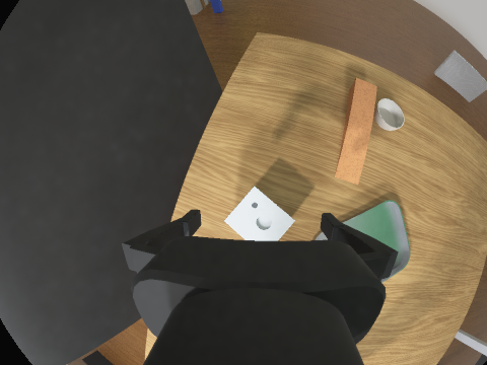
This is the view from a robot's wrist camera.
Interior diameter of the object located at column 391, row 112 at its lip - 2.4 inches
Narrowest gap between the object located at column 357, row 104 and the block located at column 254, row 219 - 3.8 inches
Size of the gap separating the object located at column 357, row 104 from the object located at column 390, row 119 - 0.3 inches
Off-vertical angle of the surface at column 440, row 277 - 90 deg
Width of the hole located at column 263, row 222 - 0.7 inches
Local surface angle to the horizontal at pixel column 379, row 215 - 0 deg
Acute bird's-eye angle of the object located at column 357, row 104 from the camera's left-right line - 71 deg
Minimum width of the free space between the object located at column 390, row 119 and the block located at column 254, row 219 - 9.2 inches
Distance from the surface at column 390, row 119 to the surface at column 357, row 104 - 3.6 inches
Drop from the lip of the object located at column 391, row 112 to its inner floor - 1.0 inches
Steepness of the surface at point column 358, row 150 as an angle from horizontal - 13 deg
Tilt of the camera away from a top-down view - 13 deg
